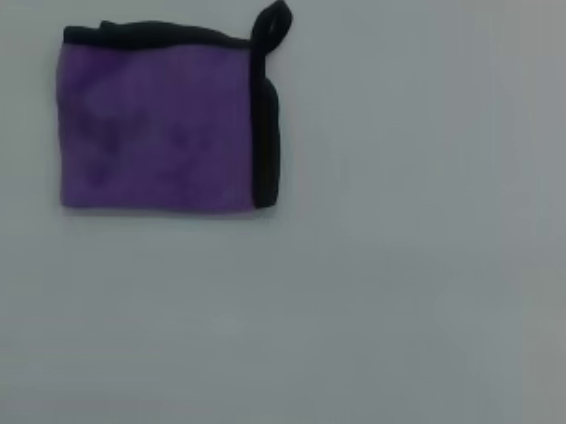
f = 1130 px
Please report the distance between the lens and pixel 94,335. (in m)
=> approximately 0.535 meters
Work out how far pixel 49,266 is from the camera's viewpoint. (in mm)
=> approximately 556 millimeters
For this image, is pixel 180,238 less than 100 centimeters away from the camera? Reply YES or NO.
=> YES
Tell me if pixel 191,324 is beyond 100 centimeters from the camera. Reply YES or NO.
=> NO
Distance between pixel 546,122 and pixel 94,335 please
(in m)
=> approximately 0.261 meters
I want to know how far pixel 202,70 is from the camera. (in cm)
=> approximately 62.3 centimeters
